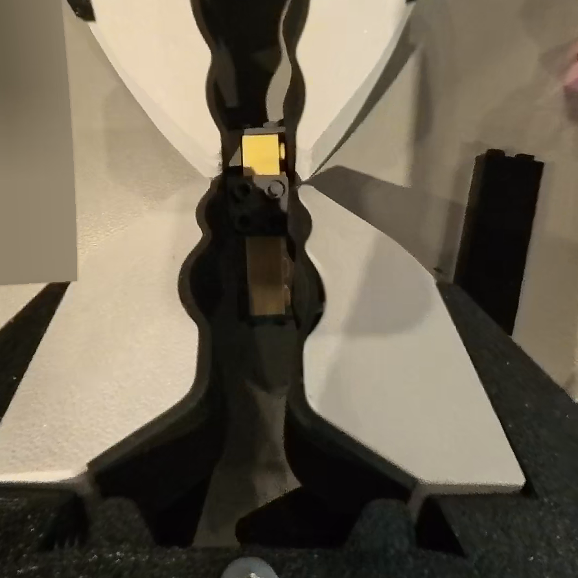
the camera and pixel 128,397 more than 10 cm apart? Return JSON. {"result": false}
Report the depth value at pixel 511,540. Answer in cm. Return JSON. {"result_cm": 6.3}
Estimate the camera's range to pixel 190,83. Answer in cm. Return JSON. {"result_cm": 11.3}
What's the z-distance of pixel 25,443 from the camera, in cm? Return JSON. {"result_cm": 6.7}
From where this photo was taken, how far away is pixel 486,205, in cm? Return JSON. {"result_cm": 14.4}
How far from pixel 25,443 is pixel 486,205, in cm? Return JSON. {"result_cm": 12.4}
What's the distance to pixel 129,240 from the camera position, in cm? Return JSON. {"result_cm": 10.1}
